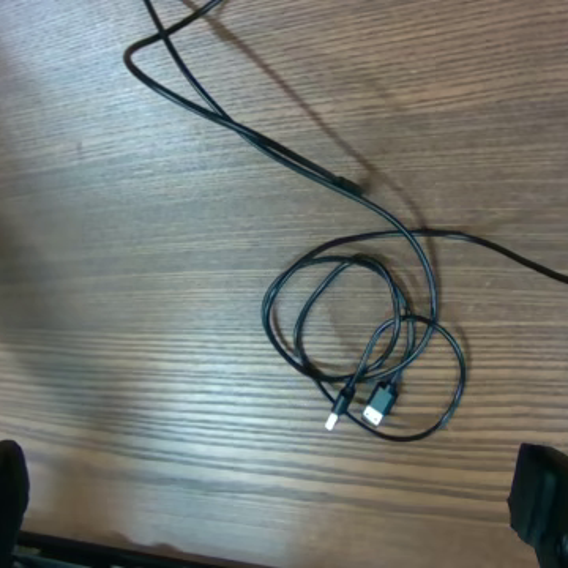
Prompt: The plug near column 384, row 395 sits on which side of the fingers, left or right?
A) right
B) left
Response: A)

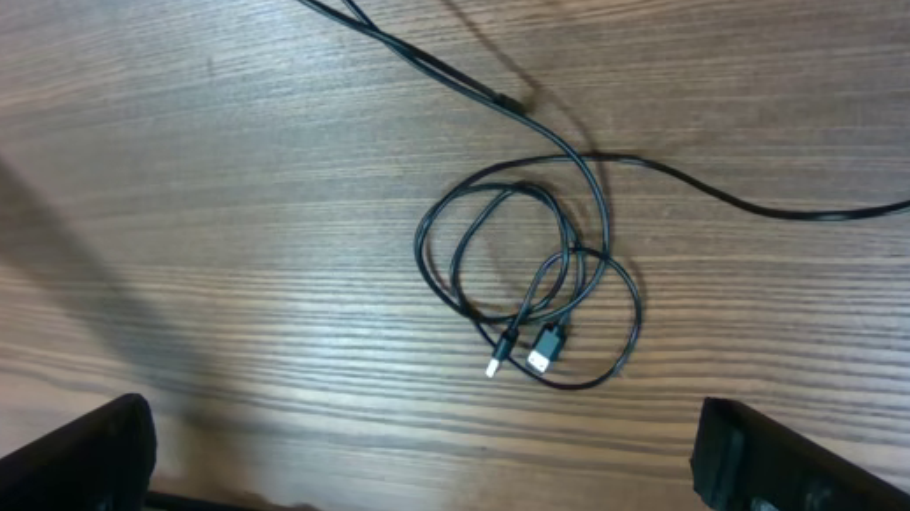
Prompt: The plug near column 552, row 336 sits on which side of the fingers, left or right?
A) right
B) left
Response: A)

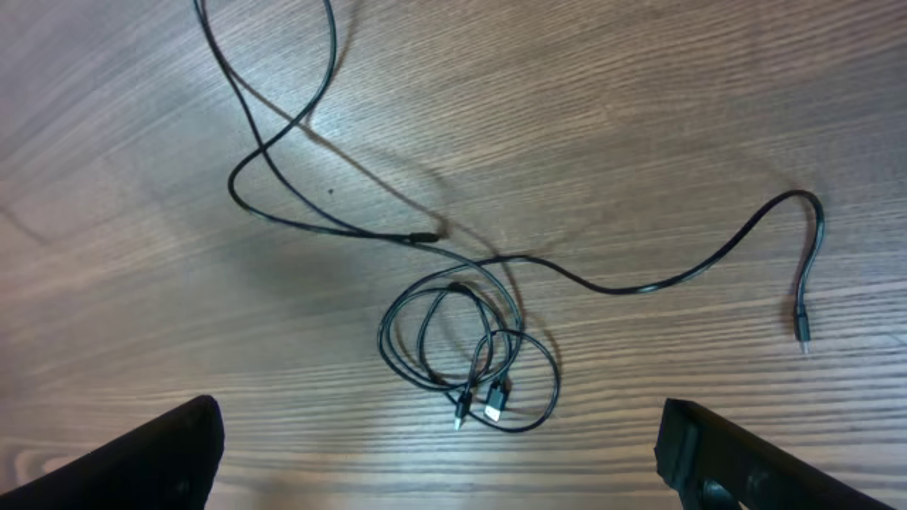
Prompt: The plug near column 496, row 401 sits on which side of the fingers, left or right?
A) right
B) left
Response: A)

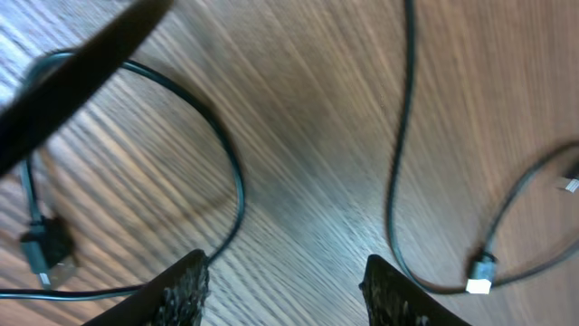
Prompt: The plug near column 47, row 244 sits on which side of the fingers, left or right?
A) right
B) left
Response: B)

